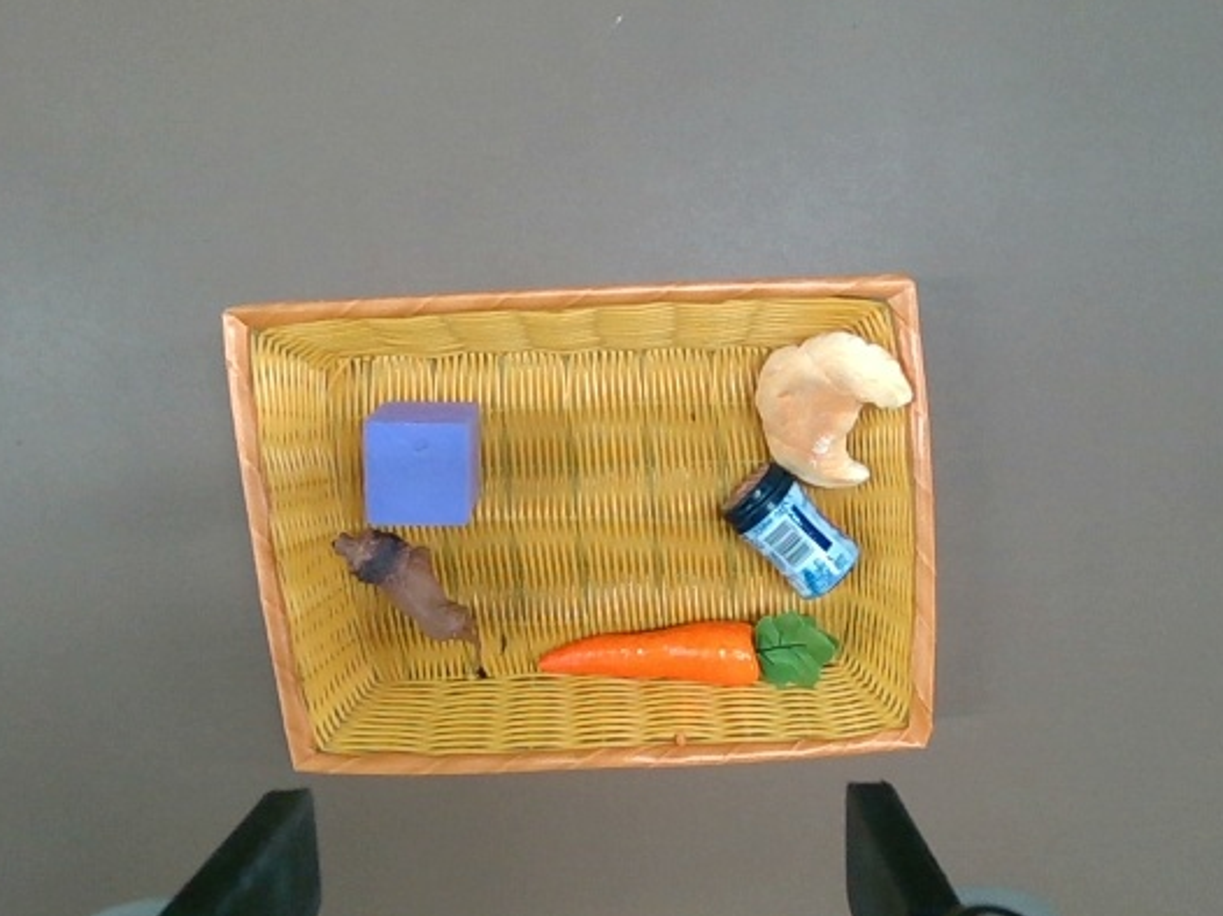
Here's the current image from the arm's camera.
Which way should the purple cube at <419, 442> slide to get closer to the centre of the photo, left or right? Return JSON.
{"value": "right"}
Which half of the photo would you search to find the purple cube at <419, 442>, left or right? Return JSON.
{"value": "left"}
